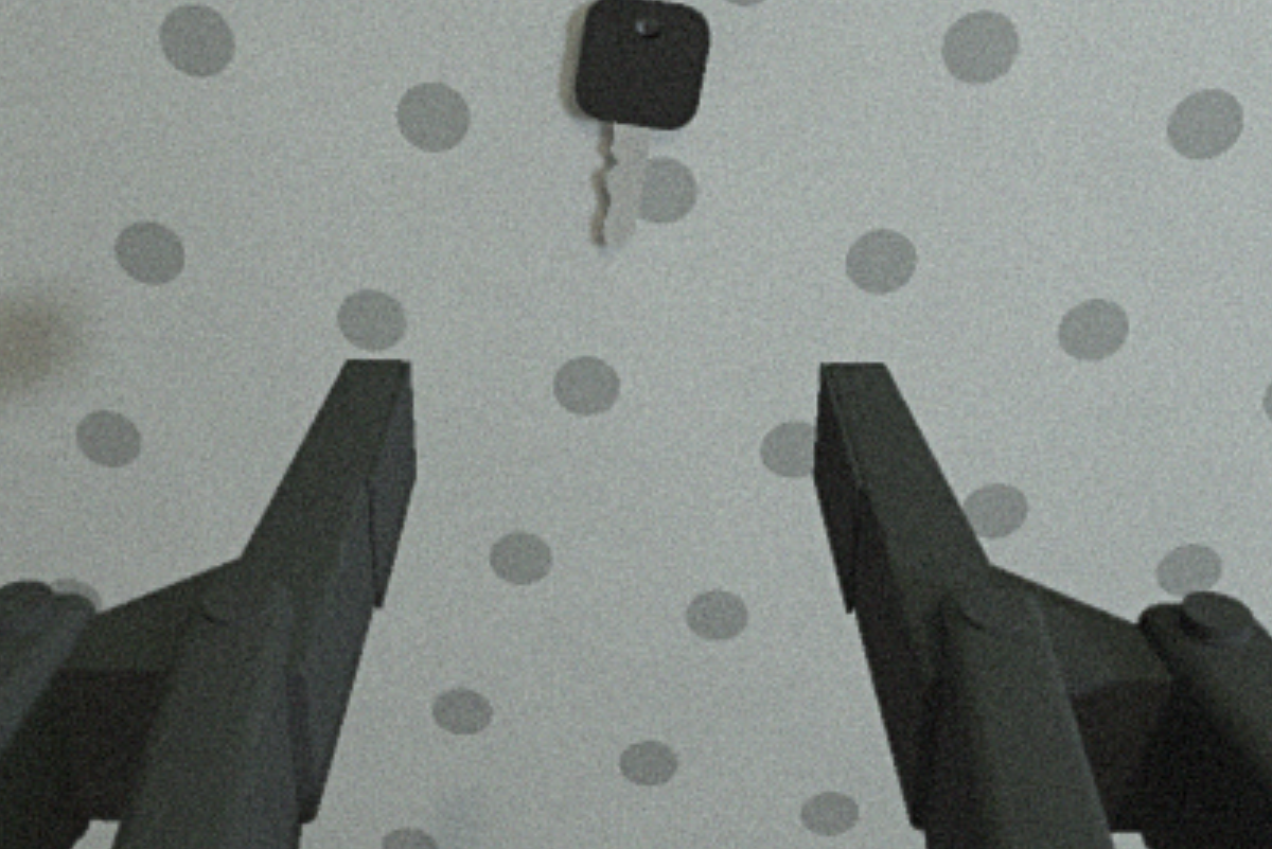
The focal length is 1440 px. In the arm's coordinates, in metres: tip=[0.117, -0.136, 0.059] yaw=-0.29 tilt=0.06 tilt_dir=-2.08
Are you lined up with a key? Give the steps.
Key: at (637, 87)
Spot straight below the gripper: (624, 66)
Offset right in the picture ≈ 0.002 m
Offset up in the picture ≈ -0.004 m
Picture right, in the arm's axes = (cos(yaw), sin(yaw)) = (cos(-0.29), sin(-0.29)) = (0.958, -0.286)
Picture up, in the arm's axes = (-sin(yaw), cos(yaw)) = (0.286, 0.958)
Move = offset right × picture right + offset up × picture up = 0.002 × (0.958, -0.286) + (-0.004) × (0.286, 0.958) = (0.001, -0.004) m
Goal = tip + move = (0.117, -0.136) + (0.001, -0.004) = (0.118, -0.140) m
Length of the move = √(0.001² + (-0.004)²) = 0.004 m
Lined up (within 0.02 m)? 0.004 < 0.02, so yes
